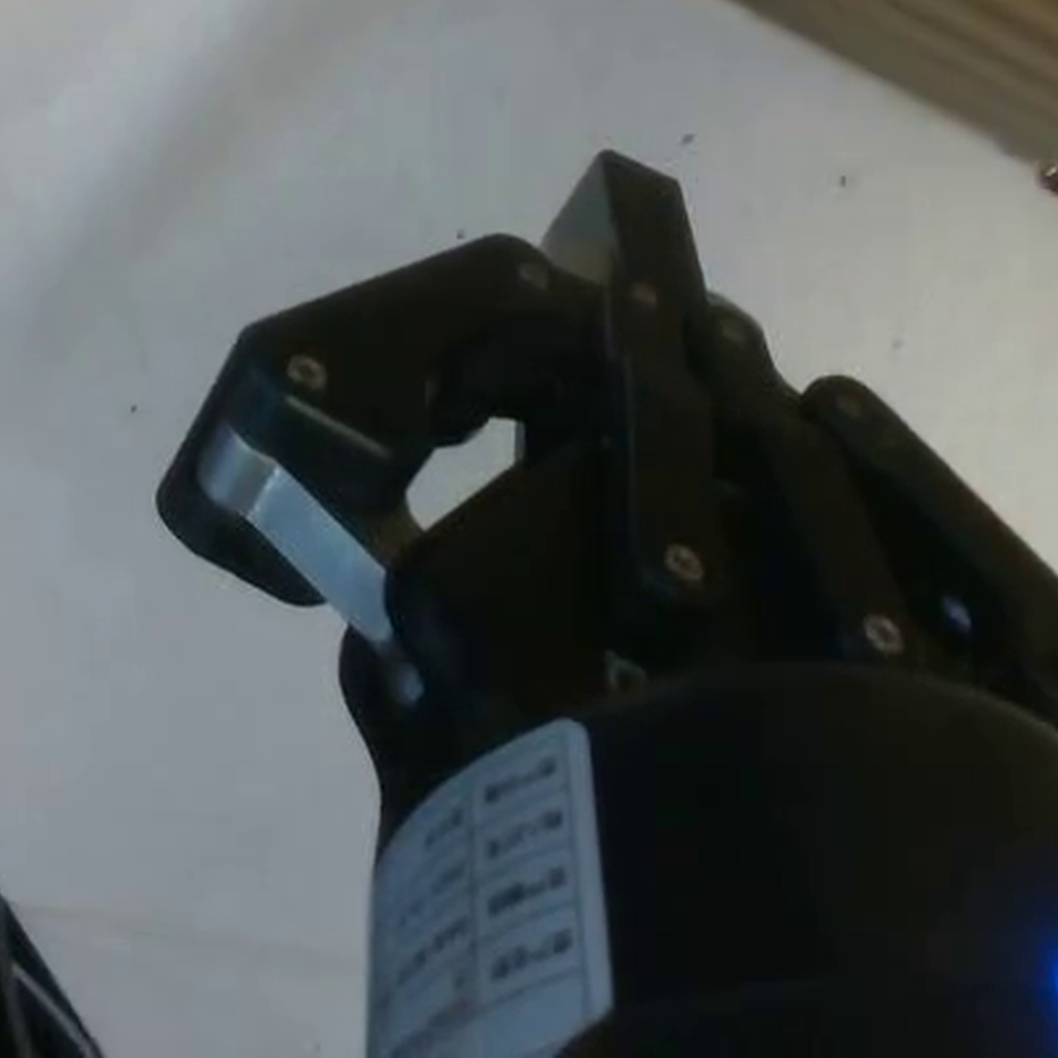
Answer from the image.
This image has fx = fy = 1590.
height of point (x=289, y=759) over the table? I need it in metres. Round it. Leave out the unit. 0.00
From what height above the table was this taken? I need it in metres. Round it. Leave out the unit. 0.40
